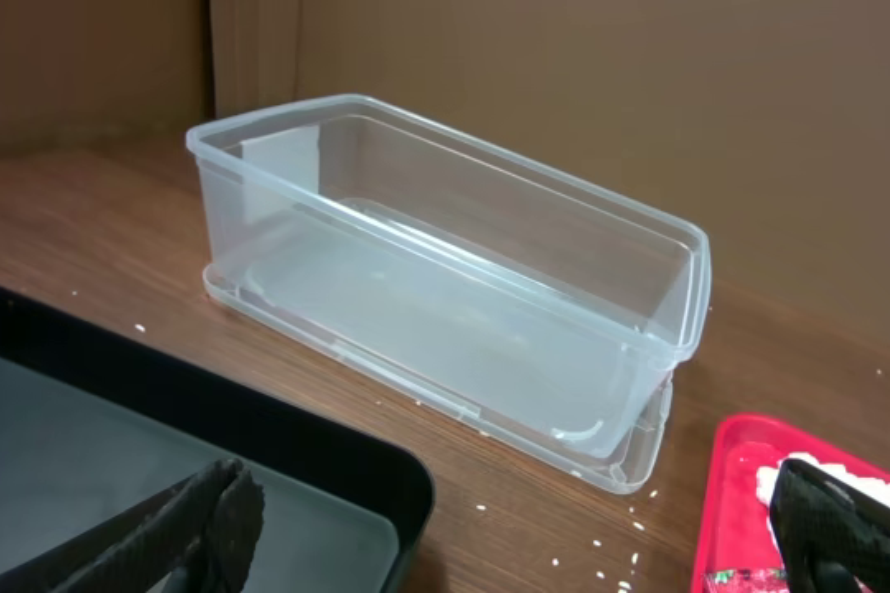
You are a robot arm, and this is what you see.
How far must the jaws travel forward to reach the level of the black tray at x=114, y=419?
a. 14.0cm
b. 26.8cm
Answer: a
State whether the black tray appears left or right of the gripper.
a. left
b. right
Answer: a
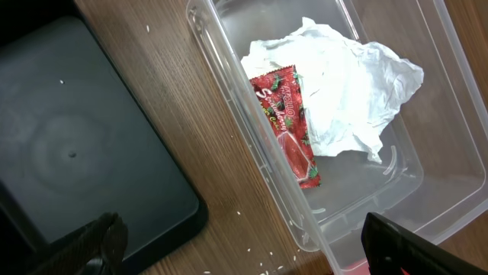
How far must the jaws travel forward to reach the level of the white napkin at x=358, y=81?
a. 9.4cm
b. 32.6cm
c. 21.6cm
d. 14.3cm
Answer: c
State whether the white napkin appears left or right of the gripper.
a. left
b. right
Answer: b
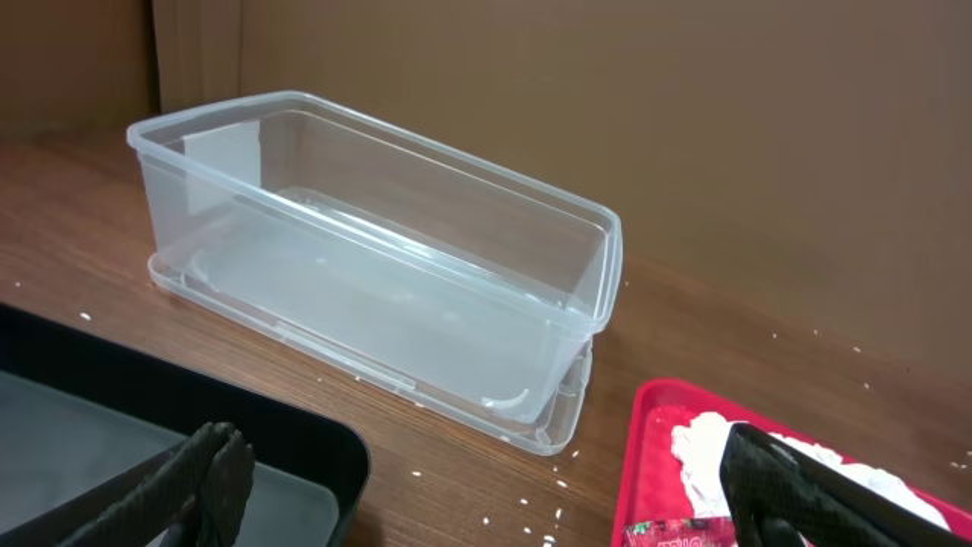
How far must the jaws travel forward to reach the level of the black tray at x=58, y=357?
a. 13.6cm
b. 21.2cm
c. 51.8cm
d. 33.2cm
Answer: a
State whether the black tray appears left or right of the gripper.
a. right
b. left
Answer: b
